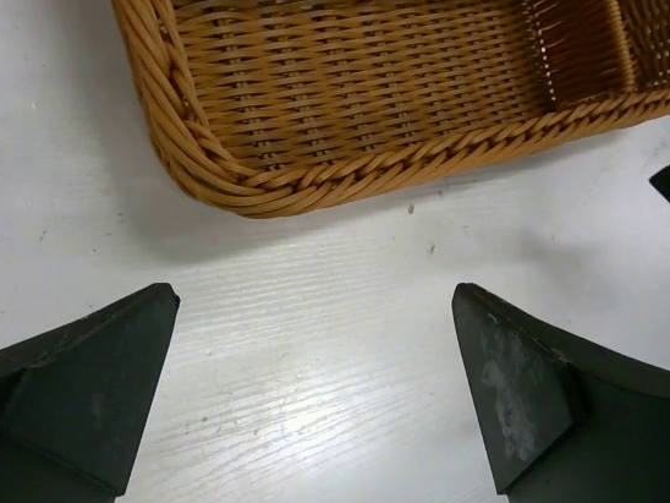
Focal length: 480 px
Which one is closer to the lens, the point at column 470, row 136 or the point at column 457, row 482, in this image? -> The point at column 470, row 136.
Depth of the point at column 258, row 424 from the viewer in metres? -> 0.224 m.
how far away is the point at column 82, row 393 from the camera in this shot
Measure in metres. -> 0.094 m.
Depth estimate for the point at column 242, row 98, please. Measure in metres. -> 0.216 m.
